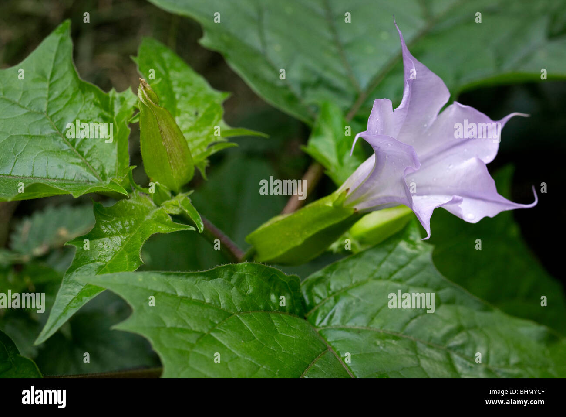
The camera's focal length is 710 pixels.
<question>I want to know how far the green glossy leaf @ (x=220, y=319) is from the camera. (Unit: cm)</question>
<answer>20.4cm</answer>
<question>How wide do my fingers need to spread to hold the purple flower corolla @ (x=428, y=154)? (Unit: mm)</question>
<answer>51mm</answer>
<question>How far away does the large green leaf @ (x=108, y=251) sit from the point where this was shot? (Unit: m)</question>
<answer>0.208m</answer>
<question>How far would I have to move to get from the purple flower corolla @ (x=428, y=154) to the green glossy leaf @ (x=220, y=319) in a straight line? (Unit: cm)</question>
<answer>8.8cm</answer>
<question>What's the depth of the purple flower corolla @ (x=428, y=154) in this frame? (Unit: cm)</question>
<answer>23.3cm</answer>
